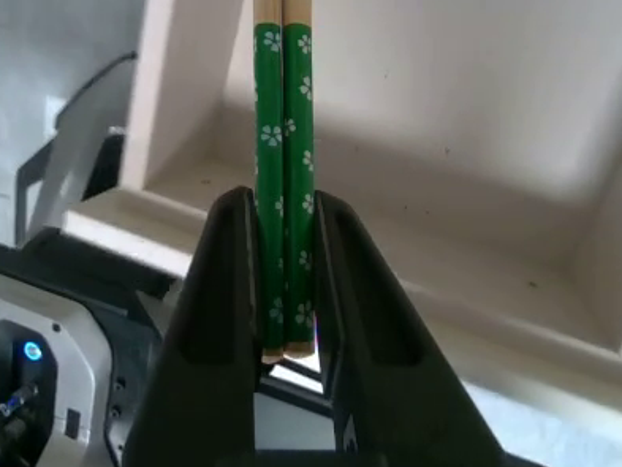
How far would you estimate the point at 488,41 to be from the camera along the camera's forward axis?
421 mm

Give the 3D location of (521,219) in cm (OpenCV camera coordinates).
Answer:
(17.1, -1.2, 45.1)

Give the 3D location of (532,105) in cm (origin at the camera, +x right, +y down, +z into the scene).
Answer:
(17.2, -10.1, 42.9)

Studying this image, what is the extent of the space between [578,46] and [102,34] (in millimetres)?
727

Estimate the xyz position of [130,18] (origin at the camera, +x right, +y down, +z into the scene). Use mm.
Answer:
(-297, -355, 813)

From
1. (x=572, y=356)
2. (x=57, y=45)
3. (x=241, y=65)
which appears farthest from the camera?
(x=57, y=45)

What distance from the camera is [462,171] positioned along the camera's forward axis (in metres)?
0.45

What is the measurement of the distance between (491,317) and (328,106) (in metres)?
0.22

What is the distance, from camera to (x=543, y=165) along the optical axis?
0.44m

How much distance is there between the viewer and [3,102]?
0.94m

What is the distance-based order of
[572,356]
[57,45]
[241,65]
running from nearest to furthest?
1. [572,356]
2. [241,65]
3. [57,45]

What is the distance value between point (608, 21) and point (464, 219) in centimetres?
17.7

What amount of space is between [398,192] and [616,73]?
0.18 m

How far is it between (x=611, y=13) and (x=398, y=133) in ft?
0.56

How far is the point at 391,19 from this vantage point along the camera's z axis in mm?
428

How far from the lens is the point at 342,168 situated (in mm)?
466

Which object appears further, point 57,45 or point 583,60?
point 57,45

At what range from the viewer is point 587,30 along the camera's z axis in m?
0.41

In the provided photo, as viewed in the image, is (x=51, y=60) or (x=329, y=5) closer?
(x=329, y=5)

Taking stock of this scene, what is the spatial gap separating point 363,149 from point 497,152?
0.353ft

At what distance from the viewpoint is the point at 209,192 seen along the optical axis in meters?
0.38

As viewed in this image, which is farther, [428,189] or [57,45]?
[57,45]

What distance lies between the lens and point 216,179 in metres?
0.42
